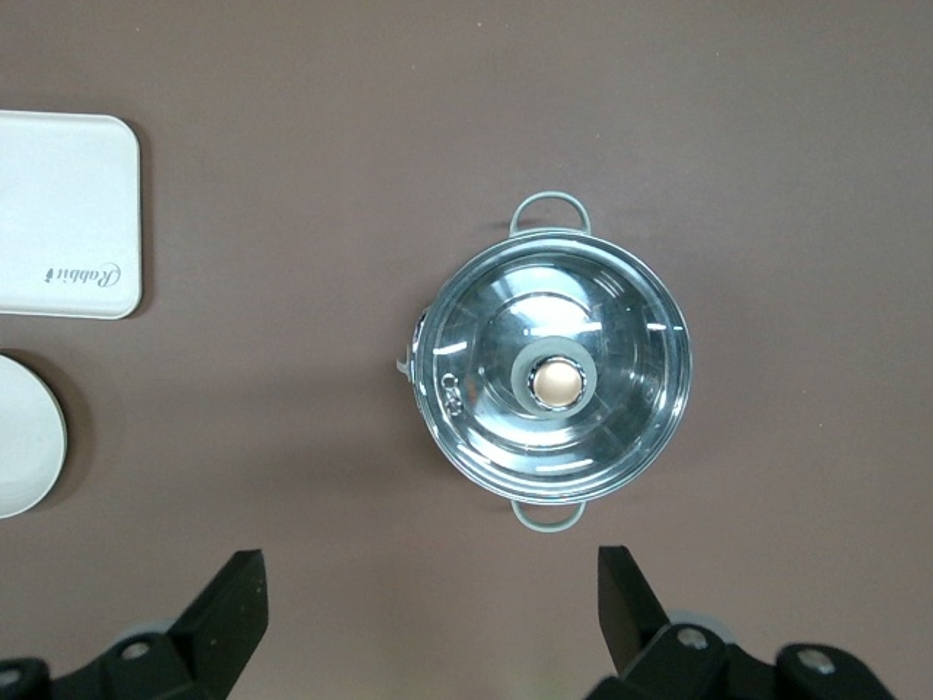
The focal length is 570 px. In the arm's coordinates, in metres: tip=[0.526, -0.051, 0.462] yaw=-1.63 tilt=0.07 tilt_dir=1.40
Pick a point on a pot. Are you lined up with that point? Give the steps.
Pot: pixel (545, 365)
Where the gripper would land: (482, 366)
Gap right in the image: about 0.056 m
Gap up in the image: about 0.015 m
Image right, in the arm's axes = (cos(yaw), sin(yaw)) = (cos(-1.63), sin(-1.63)) = (-0.059, -0.998)
Image up, in the arm's axes = (-sin(yaw), cos(yaw)) = (0.998, -0.059)
Move = gap right * image right + gap up * image up = 0.056 * (-0.059, -0.998) + 0.015 * (0.998, -0.059) = (0.012, -0.057) m
Goal = tip + move = (0.526, -0.051) + (0.012, -0.057) = (0.538, -0.108) m
Length of the move = sqrt(0.012^2 + (-0.057)^2) = 0.058 m
Lined up (within 0.02 m)? 0.058 >= 0.02, so no
